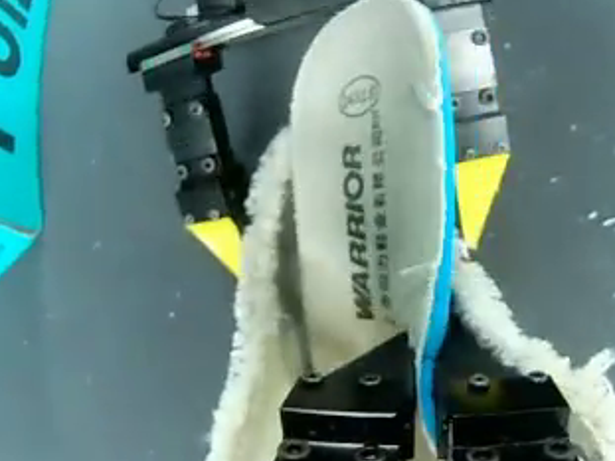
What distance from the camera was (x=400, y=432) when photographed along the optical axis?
2.93 inches

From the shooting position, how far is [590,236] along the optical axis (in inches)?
5.83

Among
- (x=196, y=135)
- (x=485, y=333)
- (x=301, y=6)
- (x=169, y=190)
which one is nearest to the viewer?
(x=485, y=333)

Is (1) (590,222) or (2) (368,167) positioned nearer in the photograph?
(2) (368,167)

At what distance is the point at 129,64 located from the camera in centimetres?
14.6

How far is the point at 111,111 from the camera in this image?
0.759 ft

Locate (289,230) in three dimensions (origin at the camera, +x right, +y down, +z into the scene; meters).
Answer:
(-0.006, 0.000, 0.136)

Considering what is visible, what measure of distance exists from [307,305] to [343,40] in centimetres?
7.9

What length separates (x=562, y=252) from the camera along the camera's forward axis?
0.151 meters

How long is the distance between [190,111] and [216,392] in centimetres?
12.4

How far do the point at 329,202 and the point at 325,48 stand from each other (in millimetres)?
45

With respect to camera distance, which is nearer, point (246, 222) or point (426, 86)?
point (426, 86)

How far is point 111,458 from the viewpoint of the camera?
200 mm

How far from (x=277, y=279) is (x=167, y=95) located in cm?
7.9

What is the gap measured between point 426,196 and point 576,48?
0.144 metres

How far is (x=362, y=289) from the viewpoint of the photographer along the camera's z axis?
0.114m

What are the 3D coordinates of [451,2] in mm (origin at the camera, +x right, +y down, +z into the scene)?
(41, -70, 110)

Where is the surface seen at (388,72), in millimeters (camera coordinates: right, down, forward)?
(20, -41, 101)

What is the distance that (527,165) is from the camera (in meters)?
0.160

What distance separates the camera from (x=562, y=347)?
0.476 ft

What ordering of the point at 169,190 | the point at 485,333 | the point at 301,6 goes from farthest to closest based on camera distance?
the point at 169,190
the point at 301,6
the point at 485,333

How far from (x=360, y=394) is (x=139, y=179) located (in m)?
0.179

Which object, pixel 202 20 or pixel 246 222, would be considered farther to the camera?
pixel 246 222
